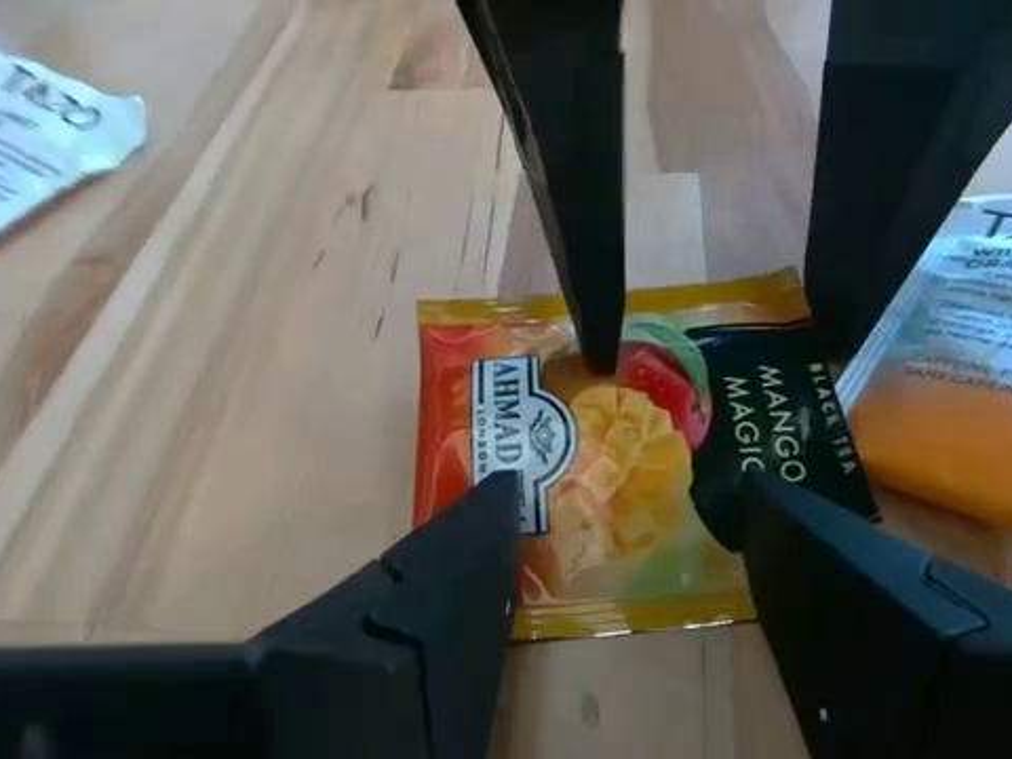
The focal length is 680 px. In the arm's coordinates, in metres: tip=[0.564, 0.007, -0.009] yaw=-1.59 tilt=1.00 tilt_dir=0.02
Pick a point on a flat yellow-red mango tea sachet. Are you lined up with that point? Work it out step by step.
Flat yellow-red mango tea sachet: pixel (616, 456)
Where the gripper would land, going straight down: (642, 497)
Error right in the image ≈ -0.004 m
Error up in the image ≈ 0.002 m
Image right, in the arm's axes = (cos(yaw), sin(yaw)) = (cos(-1.59), sin(-1.59)) = (-0.019, -1.000)
Image up, in the arm's axes = (-sin(yaw), cos(yaw)) = (1.000, -0.019)
Move = error right * image right + error up * image up = -0.004 * (-0.019, -1.000) + 0.002 * (1.000, -0.019) = (0.002, 0.004) m
New position = tip + move = (0.564, 0.007) + (0.002, 0.004) = (0.566, 0.011) m
Length of the move = sqrt(0.002^2 + 0.004^2) = 0.004 m
Lined up (within 0.02 m)? 0.004 < 0.02, so yes
